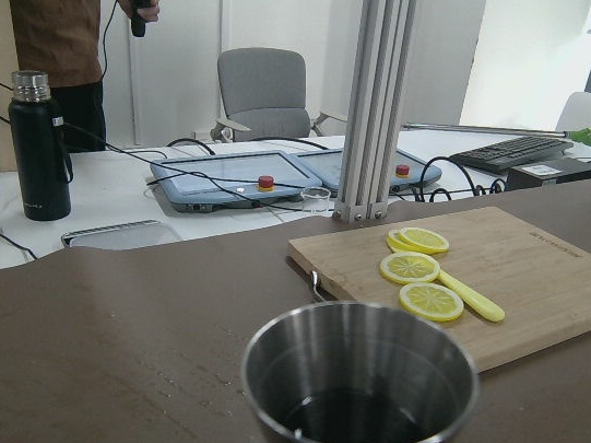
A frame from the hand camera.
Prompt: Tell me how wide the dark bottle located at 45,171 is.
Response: Approx. 72 millimetres

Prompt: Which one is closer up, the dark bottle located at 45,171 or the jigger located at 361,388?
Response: The jigger

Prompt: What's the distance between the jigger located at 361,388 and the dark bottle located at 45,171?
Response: Approx. 712 millimetres

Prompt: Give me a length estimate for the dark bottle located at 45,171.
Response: Approx. 227 millimetres

